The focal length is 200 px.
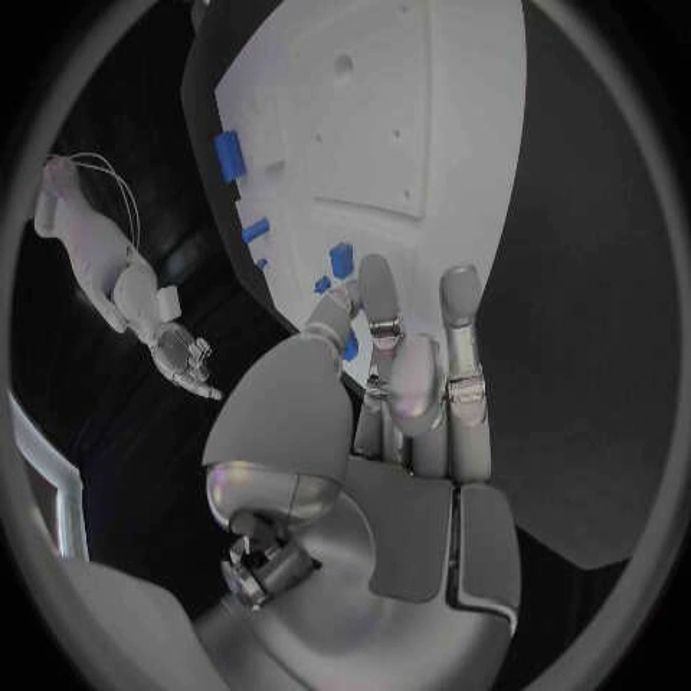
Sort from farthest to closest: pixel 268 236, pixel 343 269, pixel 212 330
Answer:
pixel 212 330 → pixel 268 236 → pixel 343 269

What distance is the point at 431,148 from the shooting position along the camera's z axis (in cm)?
8.8

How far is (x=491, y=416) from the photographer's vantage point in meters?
0.16

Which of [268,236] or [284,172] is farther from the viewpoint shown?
[268,236]

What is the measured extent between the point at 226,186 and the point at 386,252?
1.314 feet

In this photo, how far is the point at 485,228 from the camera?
9.1cm

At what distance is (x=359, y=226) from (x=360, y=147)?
0.05 meters

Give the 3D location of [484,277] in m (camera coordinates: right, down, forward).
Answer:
(0.087, -0.035, 0.106)

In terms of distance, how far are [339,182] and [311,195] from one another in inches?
1.52

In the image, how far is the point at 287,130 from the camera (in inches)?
5.55

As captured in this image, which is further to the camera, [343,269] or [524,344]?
[343,269]

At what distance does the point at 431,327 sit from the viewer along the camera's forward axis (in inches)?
6.23

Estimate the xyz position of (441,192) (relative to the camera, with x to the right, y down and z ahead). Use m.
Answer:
(0.056, -0.075, 0.099)

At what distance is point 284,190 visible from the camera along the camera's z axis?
19.5 cm

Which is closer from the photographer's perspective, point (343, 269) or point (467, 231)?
point (467, 231)

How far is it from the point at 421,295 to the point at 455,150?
0.09 meters

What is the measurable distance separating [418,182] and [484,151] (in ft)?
0.14

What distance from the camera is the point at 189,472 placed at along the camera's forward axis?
572mm

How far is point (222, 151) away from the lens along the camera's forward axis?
184 millimetres

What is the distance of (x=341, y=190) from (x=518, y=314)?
5.95 inches

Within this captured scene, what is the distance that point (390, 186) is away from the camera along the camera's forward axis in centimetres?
11.1

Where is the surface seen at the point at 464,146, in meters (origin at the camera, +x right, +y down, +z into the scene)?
(0.063, -0.088, 0.075)

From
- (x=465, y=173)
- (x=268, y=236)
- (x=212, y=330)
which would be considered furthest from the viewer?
(x=212, y=330)
